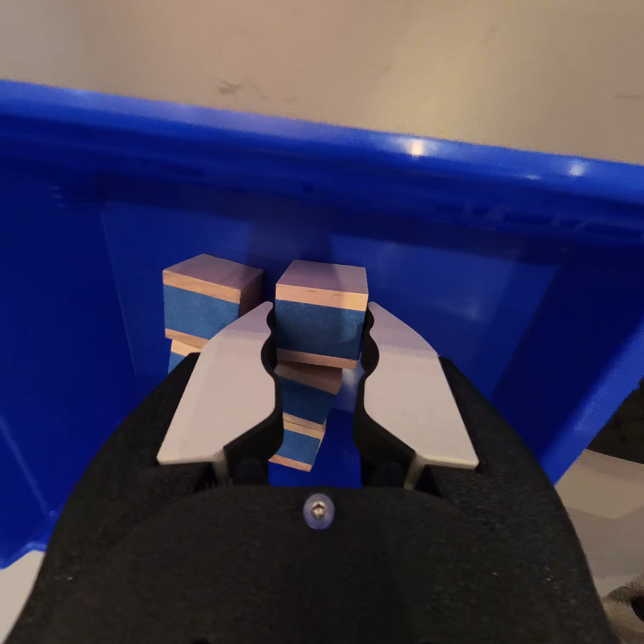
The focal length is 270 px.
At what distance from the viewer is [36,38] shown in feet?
0.421

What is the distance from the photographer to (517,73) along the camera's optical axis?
0.116 meters

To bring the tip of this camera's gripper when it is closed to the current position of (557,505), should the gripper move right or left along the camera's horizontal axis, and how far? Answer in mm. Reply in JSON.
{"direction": "right", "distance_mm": 49}

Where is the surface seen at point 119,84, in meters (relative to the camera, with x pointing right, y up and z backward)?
(-0.099, 0.117, -0.133)

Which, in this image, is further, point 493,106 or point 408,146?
point 493,106

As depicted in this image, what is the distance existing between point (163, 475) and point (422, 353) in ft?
0.269

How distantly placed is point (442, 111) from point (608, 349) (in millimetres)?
130

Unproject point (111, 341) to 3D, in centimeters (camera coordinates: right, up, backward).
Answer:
(-14.2, -1.3, -18.2)

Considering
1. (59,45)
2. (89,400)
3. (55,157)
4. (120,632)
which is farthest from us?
(89,400)

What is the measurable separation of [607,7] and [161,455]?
0.218 m

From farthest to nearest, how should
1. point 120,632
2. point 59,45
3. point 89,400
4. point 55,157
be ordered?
point 89,400
point 59,45
point 55,157
point 120,632

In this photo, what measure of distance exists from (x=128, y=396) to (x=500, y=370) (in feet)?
0.875

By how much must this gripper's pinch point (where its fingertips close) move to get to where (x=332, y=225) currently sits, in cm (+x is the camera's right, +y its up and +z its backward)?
(0.7, 4.5, -0.3)

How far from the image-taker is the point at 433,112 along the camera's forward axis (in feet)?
0.410

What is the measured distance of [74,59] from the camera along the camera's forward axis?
13.0 centimetres

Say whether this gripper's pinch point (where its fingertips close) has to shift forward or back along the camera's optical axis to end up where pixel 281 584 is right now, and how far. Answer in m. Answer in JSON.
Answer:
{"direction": "back", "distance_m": 0.103}

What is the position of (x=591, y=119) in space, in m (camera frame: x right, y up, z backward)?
(0.120, 0.090, -0.120)

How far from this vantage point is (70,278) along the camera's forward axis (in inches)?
5.85

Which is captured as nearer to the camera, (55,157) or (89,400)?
(55,157)

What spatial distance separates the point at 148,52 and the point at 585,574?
0.740 ft

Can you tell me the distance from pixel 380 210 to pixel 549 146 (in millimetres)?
83

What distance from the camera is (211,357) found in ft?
0.294

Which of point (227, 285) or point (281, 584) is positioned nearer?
point (281, 584)

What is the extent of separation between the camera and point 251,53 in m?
0.123

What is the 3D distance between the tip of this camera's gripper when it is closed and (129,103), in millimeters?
106

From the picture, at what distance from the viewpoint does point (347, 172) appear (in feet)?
0.194

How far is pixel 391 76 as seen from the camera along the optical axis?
0.398 feet
